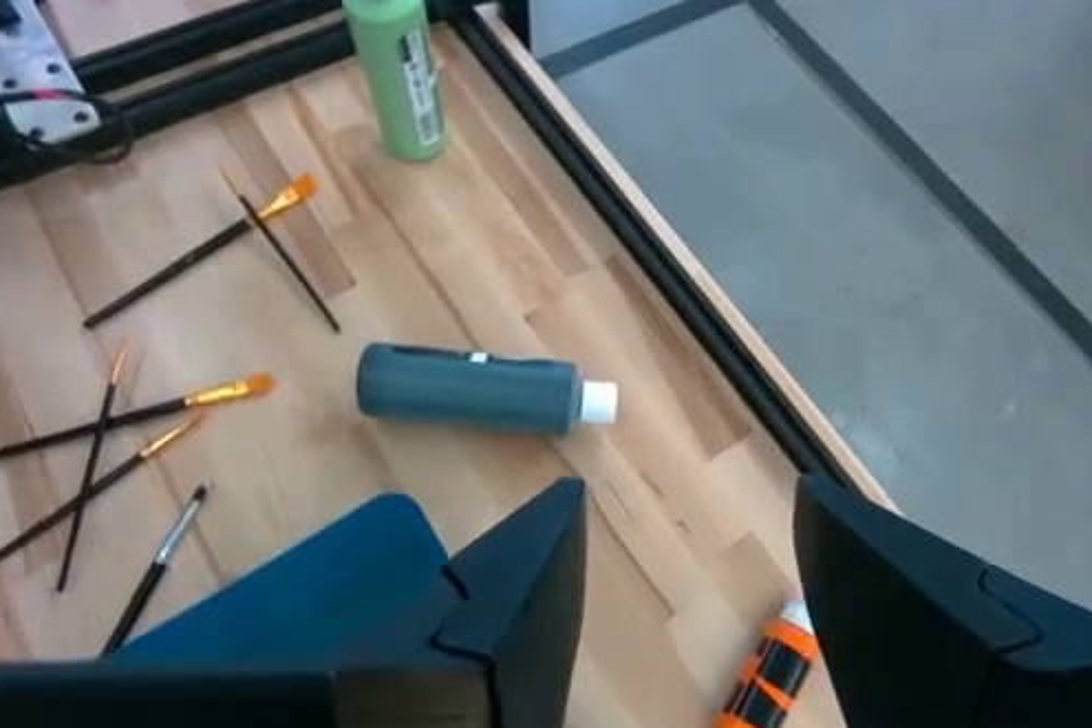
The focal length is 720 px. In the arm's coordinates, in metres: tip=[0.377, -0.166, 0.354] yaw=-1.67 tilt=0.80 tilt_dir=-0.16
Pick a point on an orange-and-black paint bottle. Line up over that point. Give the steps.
Orange-and-black paint bottle: pixel (762, 702)
Going straight down, the gripper lands at: (623, 670)
Error right in the picture ≈ 0.079 m
Error up in the picture ≈ -0.019 m
Picture right, in the arm's axes = (cos(yaw), sin(yaw)) = (cos(-1.67), sin(-1.67)) = (-0.099, -0.995)
Picture up, in the arm's axes = (-sin(yaw), cos(yaw)) = (0.995, -0.099)
Move = error right × picture right + error up × picture up = 0.079 × (-0.099, -0.995) + (-0.019) × (0.995, -0.099) = (-0.027, -0.077) m
Target = tip + move = (0.377, -0.166) + (-0.027, -0.077) = (0.350, -0.243) m
Distance to move = √((-0.027)² + (-0.077)²) = 0.082 m
Already lined up (within 0.02 m)? 0.082 ≥ 0.02, so no
